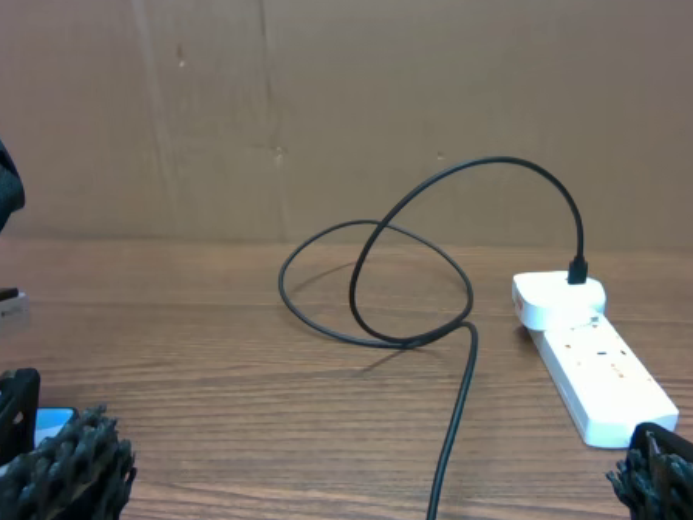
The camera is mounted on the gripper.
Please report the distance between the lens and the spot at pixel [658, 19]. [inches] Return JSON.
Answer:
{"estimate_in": 19}
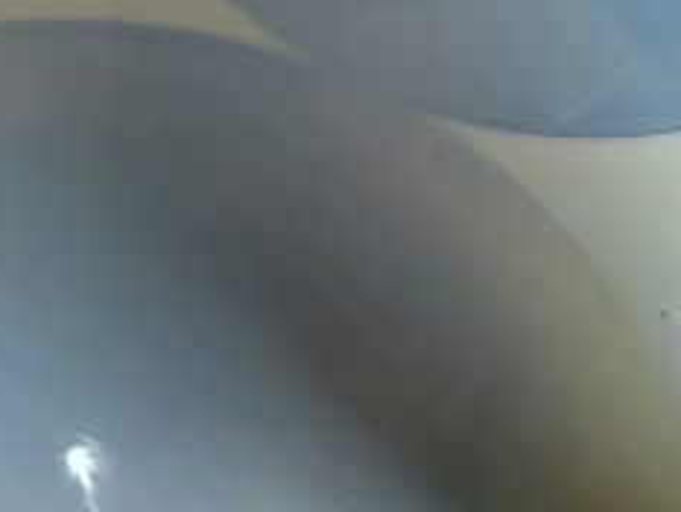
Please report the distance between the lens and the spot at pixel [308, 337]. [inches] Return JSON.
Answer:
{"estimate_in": 3}
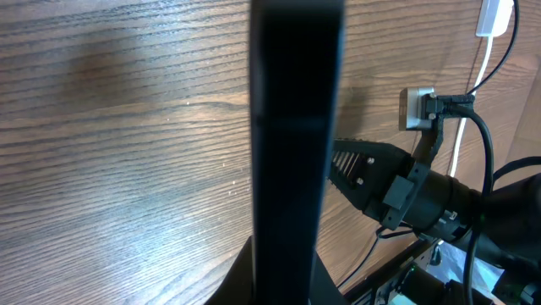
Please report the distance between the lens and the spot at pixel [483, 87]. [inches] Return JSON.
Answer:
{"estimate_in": 21}
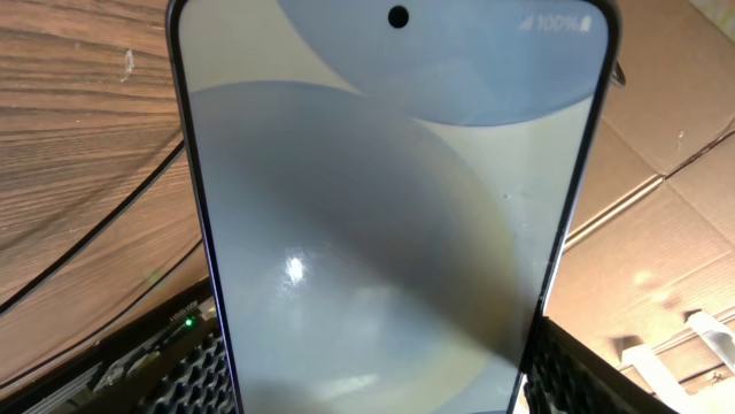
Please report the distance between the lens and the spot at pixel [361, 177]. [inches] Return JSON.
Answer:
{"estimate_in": 3}
